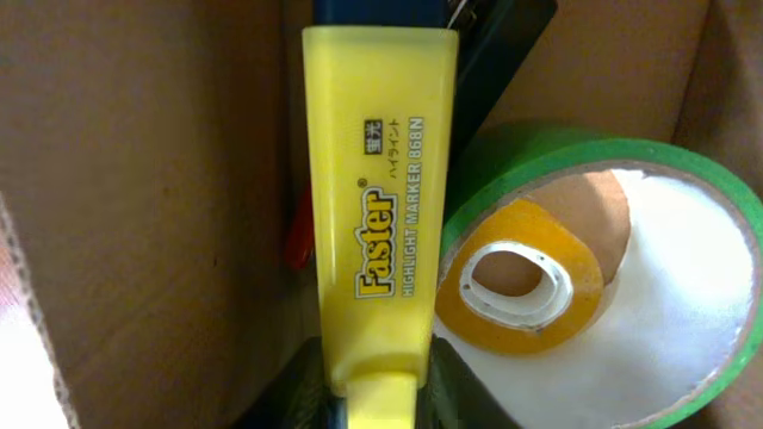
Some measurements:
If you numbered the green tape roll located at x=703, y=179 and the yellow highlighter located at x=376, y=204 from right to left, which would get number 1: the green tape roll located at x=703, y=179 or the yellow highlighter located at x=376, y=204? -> the green tape roll
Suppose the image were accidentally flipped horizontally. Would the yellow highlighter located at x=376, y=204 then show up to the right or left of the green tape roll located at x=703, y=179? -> right
